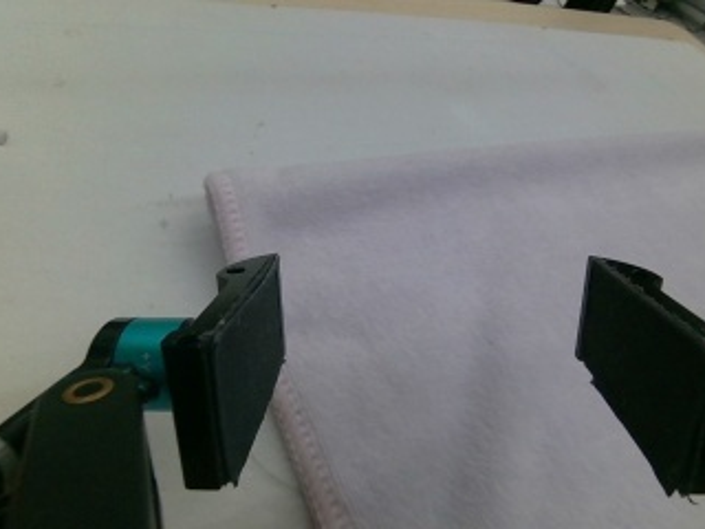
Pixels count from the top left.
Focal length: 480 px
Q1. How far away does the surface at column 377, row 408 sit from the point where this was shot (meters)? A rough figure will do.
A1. 0.12 m

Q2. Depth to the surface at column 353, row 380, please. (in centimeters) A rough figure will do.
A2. 12 cm

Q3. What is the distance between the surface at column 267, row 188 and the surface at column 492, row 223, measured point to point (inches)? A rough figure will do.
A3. 4 in

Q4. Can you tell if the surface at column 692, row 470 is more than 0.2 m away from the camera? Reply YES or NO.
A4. NO

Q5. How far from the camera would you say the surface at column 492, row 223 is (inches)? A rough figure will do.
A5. 7 in

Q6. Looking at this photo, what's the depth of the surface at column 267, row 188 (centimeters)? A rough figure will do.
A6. 16 cm

